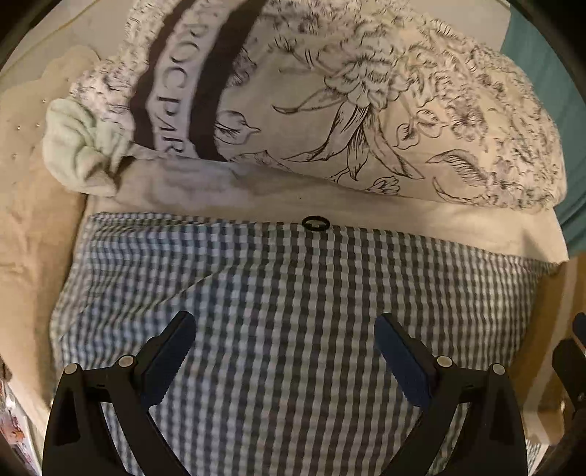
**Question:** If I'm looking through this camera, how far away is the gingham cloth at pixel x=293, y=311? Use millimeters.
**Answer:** 261 mm

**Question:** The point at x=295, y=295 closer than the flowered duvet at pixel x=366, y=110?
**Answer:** no

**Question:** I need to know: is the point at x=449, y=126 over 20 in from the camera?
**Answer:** no

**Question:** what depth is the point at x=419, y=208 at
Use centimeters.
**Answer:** 31.3 cm

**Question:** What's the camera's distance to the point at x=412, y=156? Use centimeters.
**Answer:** 24.0 cm

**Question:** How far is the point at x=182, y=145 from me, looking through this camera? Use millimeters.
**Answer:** 230 mm

